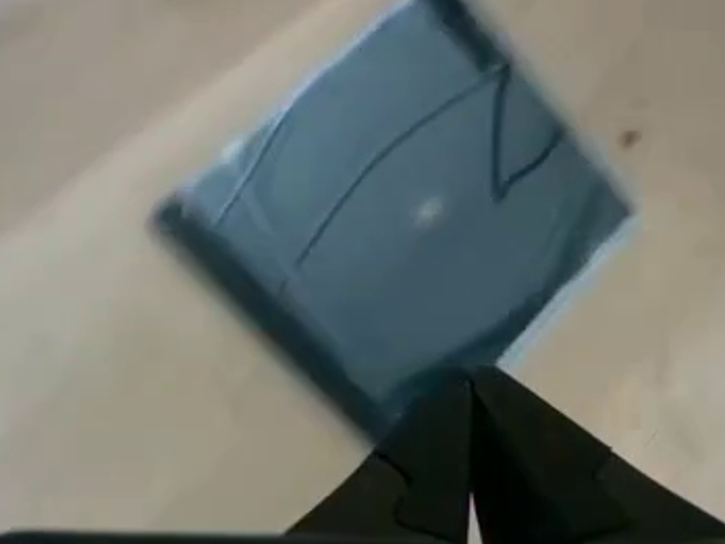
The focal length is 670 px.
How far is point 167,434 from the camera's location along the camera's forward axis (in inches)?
8.56

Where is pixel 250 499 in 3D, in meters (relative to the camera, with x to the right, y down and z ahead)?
(-0.037, 0.076, 0.224)

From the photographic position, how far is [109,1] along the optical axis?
8.69 inches

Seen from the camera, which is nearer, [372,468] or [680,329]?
[372,468]

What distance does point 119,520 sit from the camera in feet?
0.69

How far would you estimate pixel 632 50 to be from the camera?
288 millimetres

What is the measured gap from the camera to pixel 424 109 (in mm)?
254

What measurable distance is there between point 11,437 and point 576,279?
0.686ft

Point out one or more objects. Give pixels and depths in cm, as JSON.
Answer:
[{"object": "square case", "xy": [397, 229], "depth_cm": 24.7}]

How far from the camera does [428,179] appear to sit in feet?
0.83

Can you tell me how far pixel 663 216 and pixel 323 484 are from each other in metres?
0.18

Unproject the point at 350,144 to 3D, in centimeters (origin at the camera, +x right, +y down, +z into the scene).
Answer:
(-0.4, -4.6, 24.4)

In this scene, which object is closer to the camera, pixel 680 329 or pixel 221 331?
pixel 221 331

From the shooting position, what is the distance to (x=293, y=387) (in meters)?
0.23

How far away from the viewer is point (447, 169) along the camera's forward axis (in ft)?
0.84

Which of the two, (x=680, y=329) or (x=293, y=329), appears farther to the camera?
(x=680, y=329)

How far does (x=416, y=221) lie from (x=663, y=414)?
5.41 inches

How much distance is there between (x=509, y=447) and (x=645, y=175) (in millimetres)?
243
